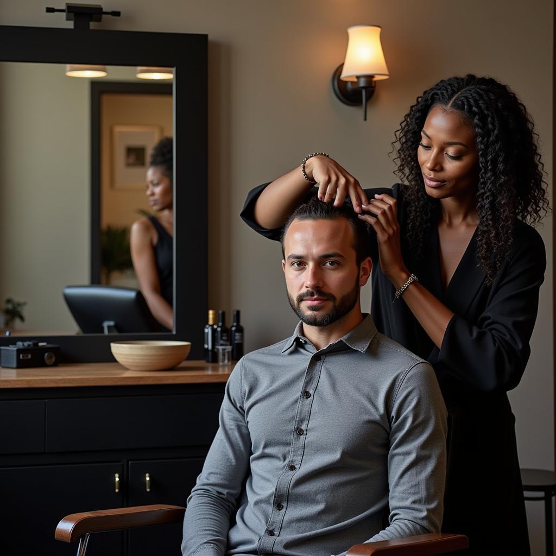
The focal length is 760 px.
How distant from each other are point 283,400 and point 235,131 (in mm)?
1576

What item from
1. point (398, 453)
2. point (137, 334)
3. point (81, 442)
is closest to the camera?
point (398, 453)

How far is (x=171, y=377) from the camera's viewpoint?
8.33 feet

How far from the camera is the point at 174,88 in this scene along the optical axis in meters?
2.94

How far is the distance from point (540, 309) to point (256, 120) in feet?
4.69

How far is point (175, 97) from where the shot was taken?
2.94 meters

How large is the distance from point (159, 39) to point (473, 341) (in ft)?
5.95

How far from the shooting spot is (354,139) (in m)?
3.12

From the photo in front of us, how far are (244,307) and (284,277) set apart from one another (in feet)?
0.68

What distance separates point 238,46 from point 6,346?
4.75ft

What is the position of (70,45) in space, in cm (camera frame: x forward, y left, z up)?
(286, 78, 87)

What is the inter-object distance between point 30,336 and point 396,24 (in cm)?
191

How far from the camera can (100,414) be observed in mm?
2504

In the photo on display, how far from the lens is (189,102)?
2.95 metres

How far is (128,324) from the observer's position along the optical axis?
296 centimetres

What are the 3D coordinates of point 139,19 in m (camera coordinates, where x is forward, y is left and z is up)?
(2.94, 0.53, 0.99)

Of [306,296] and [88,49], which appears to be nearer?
[306,296]

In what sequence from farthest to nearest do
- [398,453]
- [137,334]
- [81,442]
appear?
[137,334], [81,442], [398,453]

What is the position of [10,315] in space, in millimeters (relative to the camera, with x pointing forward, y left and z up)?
(2900, 1018, -143)

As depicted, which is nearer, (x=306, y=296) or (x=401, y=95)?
(x=306, y=296)

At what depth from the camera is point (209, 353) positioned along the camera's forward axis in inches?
113

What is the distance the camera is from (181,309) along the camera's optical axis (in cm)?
296

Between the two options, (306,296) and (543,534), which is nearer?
(306,296)
